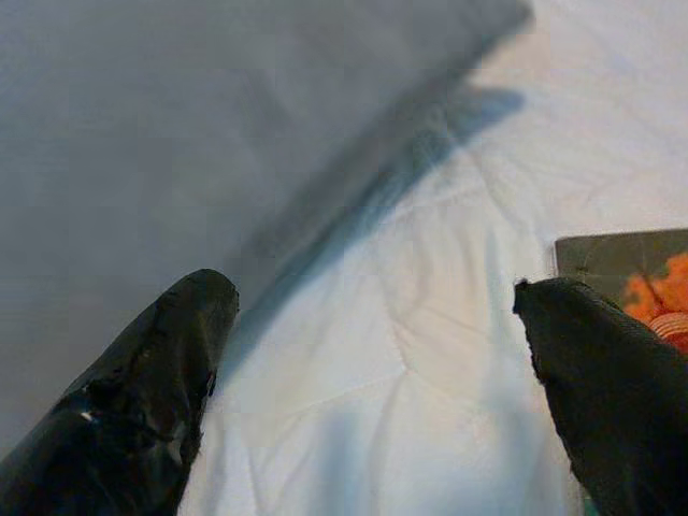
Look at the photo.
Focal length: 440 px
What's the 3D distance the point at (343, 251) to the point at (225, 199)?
approximately 8.8 cm
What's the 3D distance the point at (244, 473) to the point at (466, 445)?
approximately 10.4 cm
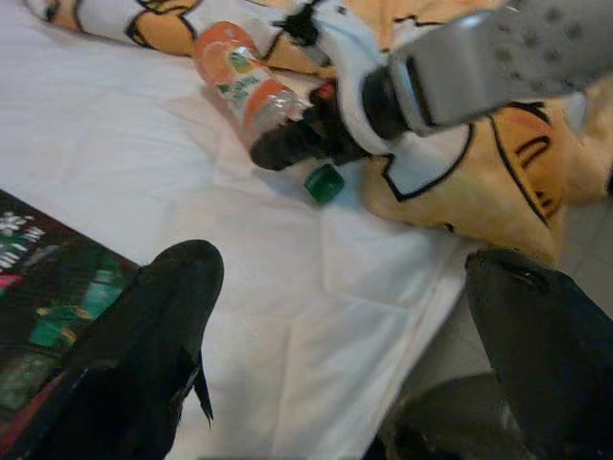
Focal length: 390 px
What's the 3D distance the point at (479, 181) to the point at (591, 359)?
approximately 29.0 cm
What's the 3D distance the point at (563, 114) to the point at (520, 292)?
approximately 38.6 cm
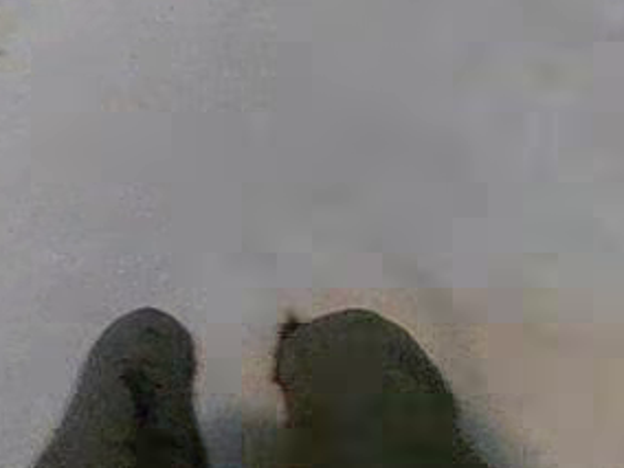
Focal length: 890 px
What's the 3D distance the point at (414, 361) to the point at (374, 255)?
approximately 3.7 cm
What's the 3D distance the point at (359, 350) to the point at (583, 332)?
approximately 3.6 cm
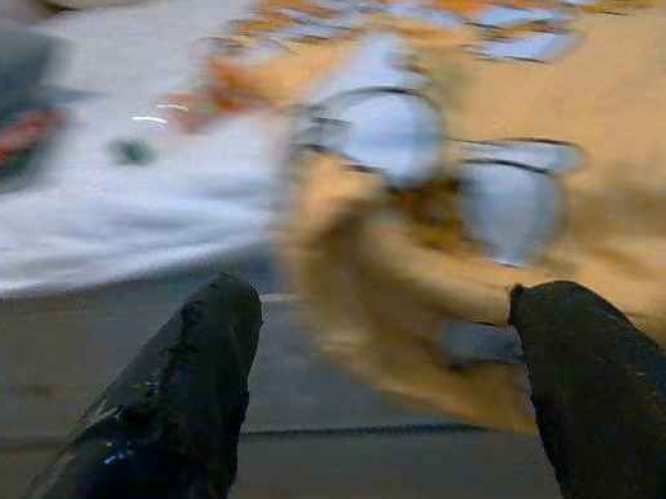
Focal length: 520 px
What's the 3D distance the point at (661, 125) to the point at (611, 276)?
approximately 14.4 cm
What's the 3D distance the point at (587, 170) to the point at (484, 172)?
approximately 8.1 cm
